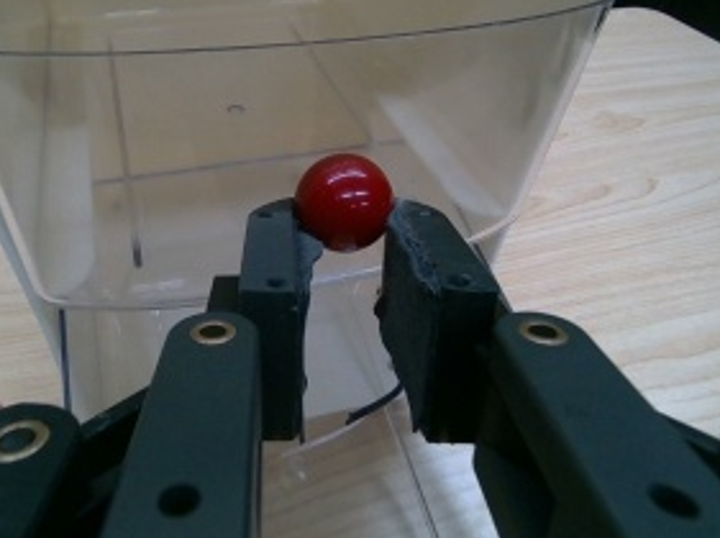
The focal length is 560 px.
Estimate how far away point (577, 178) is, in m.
0.340
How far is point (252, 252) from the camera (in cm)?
9.0
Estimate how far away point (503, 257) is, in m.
0.287
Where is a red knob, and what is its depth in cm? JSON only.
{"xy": [347, 201], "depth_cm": 10.3}
